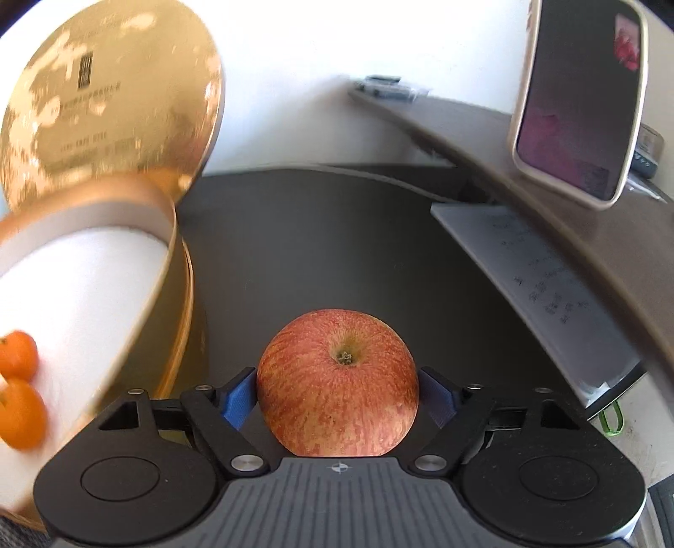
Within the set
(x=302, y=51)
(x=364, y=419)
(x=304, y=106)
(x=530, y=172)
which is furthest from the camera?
(x=304, y=106)

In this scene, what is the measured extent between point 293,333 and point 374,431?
49mm

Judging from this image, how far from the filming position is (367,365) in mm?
111

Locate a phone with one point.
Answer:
(581,97)

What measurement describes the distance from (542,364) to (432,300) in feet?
0.361

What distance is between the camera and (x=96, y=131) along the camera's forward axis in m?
0.242

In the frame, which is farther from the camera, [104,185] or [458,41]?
[458,41]

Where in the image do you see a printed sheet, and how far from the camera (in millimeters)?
[539,287], 280 millimeters

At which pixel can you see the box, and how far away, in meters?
(84, 219), 0.261 meters

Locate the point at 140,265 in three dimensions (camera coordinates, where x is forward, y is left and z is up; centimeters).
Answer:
(23.7, 18.0, 2.5)

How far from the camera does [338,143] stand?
0.451 m

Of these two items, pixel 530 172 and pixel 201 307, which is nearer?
pixel 530 172

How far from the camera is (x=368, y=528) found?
1.54 inches

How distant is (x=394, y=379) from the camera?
0.359 feet

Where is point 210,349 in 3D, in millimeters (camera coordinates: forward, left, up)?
(204, 92, -39)

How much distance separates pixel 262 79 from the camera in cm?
35.4

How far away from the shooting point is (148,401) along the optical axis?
0.252ft

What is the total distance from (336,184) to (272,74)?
189 millimetres

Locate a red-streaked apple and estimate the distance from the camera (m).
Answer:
(337,380), 0.106 m

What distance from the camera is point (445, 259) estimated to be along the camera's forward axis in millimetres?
302

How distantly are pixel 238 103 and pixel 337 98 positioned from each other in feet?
0.473
